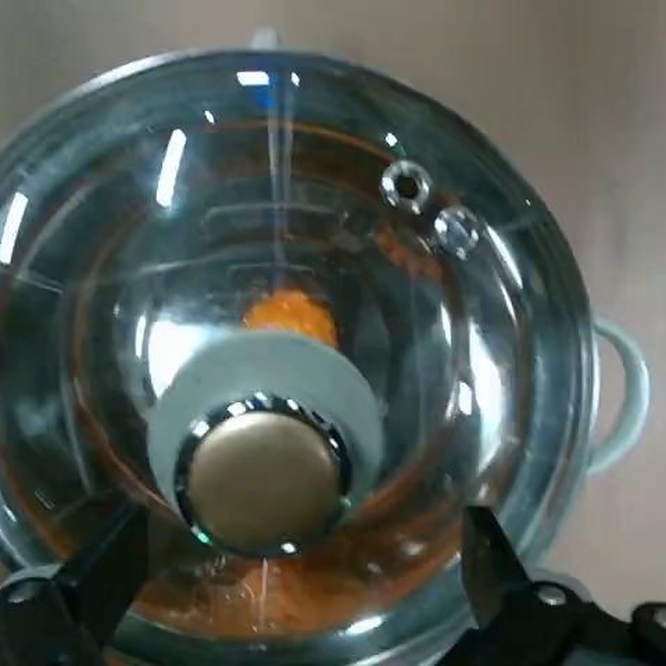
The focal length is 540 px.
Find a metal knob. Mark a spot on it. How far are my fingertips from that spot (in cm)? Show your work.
Where the fingertips would meet: pixel (308, 515), depth ≈ 15.6 cm
Metal knob: pixel (261, 477), depth ≈ 12.4 cm
Ahead = object depth − fingertip depth = 12.4 − 15.6 = -3.2 cm
Right of the fingertips ≈ -0.9 cm
Down from the fingertips ≈ -1.9 cm
Total distance = √(ahead² + right² + down²) = √((-3.2)² + (-0.9)² + (-1.9)²) = 3.8 cm
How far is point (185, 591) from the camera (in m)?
0.17
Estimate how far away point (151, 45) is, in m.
0.30
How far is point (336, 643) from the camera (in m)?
0.17
